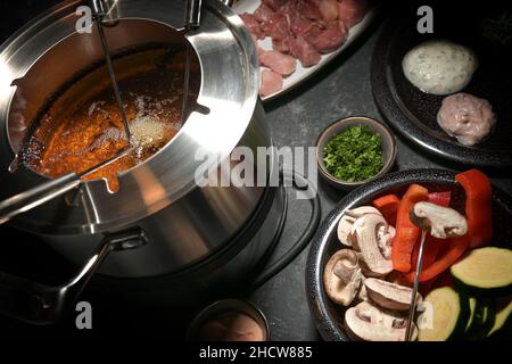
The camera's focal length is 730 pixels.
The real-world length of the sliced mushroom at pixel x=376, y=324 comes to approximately six centimetres.
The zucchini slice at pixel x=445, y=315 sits fifty-eight centimetres from the camera.
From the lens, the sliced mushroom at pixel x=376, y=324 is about fifty-seven centimetres away.
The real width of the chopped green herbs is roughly six centimetres.
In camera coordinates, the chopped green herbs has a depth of sixty-eight centimetres.
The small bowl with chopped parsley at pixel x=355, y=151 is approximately eight centimetres in width.
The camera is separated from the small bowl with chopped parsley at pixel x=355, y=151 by sixty-nine centimetres.
